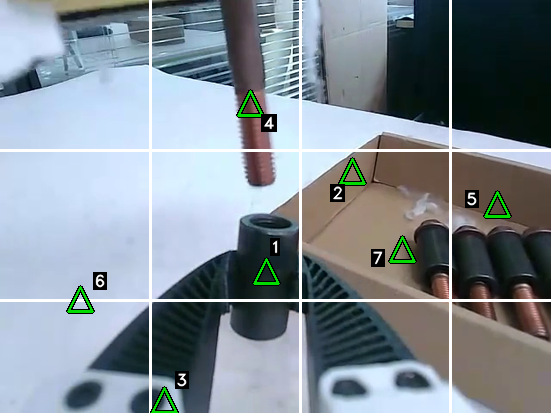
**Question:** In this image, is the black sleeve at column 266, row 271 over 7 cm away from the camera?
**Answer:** yes

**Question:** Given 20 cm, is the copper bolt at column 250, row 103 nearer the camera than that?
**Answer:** yes

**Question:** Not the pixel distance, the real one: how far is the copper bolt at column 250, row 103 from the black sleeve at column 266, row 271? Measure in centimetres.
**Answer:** 4.9 cm

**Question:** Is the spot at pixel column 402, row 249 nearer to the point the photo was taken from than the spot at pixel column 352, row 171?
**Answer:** yes

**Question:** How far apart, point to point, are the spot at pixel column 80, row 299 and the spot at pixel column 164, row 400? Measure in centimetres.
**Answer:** 16.2 cm

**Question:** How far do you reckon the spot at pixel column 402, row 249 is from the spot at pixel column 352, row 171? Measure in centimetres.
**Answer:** 7.0 cm

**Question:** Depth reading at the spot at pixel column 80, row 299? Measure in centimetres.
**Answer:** 20.7 cm

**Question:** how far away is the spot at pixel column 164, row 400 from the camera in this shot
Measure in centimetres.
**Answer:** 7.0 cm

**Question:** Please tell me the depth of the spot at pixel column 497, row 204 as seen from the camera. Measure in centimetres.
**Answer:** 25.7 cm

